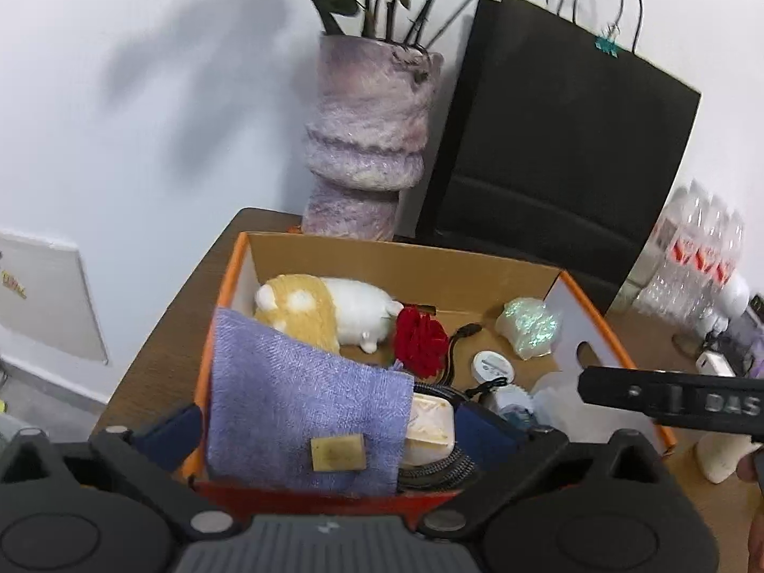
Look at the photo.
Q: Judging by depth from the camera, is the small tan block at pixel (338, 452) farther or closer than the cardboard box at pixel (390, 265)?
A: Closer.
Q: If the robot picked up the woven purple cloth at pixel (305, 399) and set it down at the cardboard box at pixel (390, 265), would the object move farther from the camera or closer to the camera?
A: Farther.
Q: In the image, should the woven purple cloth at pixel (305, 399) move up or down to reach the cardboard box at pixel (390, 265)?
A: Up.
Q: Does the small tan block at pixel (338, 452) need to move down or up in the image so that it reaches the cardboard box at pixel (390, 265)?
A: Up.
